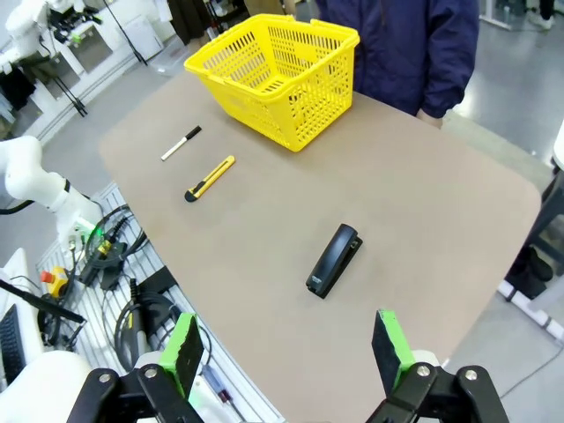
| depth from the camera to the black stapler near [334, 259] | 48.1 cm |
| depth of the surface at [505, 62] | 193.0 cm |
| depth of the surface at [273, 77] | 84.1 cm |
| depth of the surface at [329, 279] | 48.0 cm |
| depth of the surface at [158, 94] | 103.9 cm |
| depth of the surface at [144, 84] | 331.5 cm |
